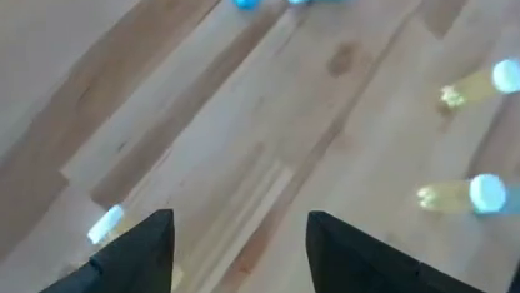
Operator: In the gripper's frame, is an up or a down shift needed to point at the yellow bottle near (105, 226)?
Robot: Down
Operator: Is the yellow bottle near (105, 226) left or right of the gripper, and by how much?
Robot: 3.3 inches left
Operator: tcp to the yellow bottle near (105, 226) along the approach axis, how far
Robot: About 5.9 inches
